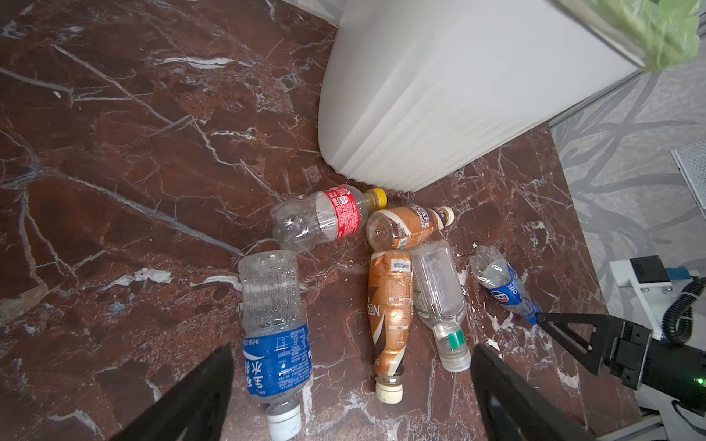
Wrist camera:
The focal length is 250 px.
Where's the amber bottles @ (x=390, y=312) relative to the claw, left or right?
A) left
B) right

B

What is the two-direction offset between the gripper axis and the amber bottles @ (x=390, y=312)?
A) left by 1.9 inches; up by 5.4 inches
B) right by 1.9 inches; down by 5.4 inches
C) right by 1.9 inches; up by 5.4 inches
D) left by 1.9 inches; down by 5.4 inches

B

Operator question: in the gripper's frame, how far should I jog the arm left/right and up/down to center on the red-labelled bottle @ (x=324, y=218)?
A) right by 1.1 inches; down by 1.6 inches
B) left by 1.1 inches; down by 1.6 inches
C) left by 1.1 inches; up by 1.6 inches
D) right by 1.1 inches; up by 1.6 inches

B

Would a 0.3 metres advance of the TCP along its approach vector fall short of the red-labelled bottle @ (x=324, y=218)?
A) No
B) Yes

A

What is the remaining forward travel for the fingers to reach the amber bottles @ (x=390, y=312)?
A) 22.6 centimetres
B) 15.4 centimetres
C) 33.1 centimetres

B

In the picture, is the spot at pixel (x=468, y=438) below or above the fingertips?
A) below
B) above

A

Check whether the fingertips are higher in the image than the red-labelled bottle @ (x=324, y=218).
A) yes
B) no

B

